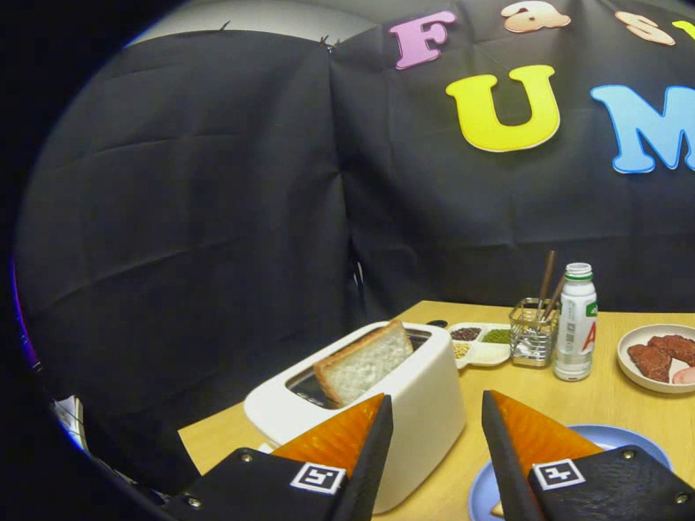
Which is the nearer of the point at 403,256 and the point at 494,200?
the point at 494,200

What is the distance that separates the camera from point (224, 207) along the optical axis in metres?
0.73

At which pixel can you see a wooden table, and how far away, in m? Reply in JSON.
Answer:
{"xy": [644, 413], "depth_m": 0.148}

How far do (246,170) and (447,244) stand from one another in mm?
629

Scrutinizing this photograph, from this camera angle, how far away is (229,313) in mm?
739

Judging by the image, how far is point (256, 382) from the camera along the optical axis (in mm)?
759

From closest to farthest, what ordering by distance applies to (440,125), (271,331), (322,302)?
(440,125)
(271,331)
(322,302)

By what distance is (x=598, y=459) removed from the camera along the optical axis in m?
0.04

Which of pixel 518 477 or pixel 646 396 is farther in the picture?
pixel 646 396

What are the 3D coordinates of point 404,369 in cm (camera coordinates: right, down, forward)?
(4.0, 9.7, 20.4)

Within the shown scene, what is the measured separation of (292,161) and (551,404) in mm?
928

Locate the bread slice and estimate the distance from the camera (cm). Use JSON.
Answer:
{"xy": [363, 363], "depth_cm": 21.8}

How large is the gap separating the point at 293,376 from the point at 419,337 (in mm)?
131

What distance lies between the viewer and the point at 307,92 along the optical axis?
0.83 m

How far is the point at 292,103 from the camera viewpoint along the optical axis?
2.661ft

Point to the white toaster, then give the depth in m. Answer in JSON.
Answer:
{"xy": [413, 413], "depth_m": 0.192}

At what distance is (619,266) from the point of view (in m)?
0.43

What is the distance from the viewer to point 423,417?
0.20 meters

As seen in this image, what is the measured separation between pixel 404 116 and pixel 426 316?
0.68 meters

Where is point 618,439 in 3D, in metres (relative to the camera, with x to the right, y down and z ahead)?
(0.245, 0.211, 0.123)
